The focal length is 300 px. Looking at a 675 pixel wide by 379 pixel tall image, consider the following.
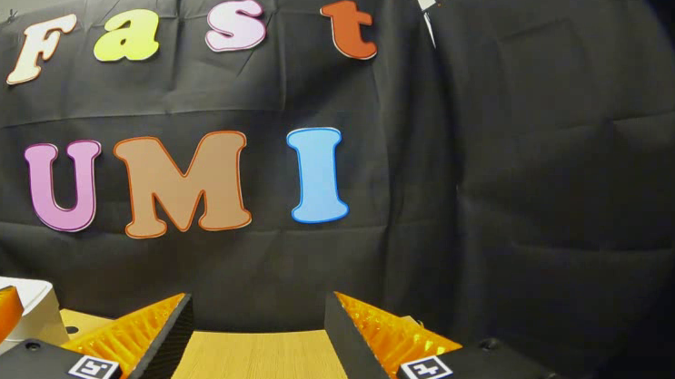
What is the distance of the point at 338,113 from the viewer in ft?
2.62

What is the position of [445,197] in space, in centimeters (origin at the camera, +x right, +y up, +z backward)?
(32.2, -2.4, -84.3)

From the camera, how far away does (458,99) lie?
845mm

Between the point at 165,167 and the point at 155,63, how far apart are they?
376 mm

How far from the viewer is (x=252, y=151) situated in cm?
71.2

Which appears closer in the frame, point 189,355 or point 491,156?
point 189,355

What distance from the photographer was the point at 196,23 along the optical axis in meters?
0.73

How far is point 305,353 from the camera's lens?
1.889 ft

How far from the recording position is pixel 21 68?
0.47 metres

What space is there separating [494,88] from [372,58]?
39.8 centimetres

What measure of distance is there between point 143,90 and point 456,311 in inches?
46.75

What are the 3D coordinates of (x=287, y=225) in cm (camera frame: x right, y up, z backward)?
(-11.9, -9.8, -72.1)

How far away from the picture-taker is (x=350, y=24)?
0.88 metres

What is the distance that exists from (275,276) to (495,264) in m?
0.60

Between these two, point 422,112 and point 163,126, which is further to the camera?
point 422,112

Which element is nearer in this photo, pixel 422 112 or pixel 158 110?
pixel 158 110

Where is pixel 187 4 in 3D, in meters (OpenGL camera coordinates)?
(-0.444, 0.716, -0.732)

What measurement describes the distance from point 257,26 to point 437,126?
0.64 metres

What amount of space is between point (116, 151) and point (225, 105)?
32.2cm

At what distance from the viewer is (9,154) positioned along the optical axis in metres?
0.47

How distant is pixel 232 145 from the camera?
0.69m
